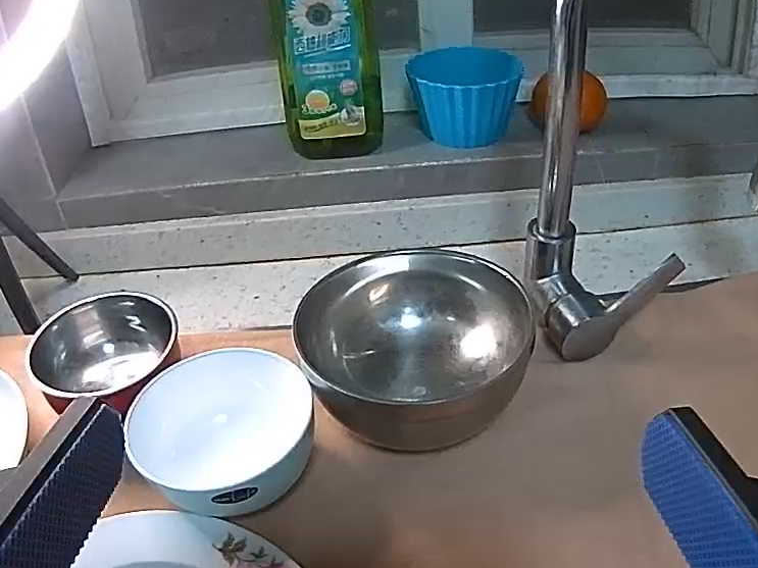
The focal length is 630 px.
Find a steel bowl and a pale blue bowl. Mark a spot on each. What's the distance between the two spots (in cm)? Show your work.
Steel bowl: pixel (412, 344), depth ≈ 40.4 cm
Pale blue bowl: pixel (463, 90), depth ≈ 53.6 cm
Gap in the image plane ≈ 20.2 cm
Depth gap = 53.6 − 40.4 = 13.2 cm
Straight-line distance = √(gap in the image plane² + depth gap²) = √(20.2² + 13.2²) = 24.1 cm
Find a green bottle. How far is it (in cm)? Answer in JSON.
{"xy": [321, 12], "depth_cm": 50.2}
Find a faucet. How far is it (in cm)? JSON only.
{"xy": [576, 320], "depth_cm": 40.0}
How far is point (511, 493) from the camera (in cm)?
33.7
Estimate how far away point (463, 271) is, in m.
0.412
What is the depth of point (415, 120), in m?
0.636
